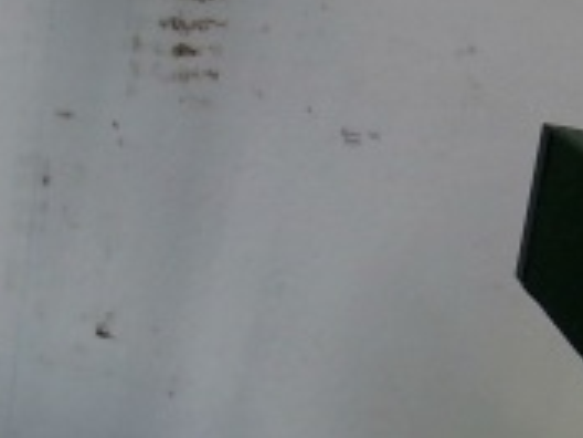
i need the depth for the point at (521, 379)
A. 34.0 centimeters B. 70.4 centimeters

A

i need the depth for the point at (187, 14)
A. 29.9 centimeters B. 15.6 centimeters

A

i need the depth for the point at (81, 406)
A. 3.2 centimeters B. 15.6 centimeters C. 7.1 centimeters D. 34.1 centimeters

D

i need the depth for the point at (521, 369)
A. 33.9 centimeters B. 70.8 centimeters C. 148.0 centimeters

A

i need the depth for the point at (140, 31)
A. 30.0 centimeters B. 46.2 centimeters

A

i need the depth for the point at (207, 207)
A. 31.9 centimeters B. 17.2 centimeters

A

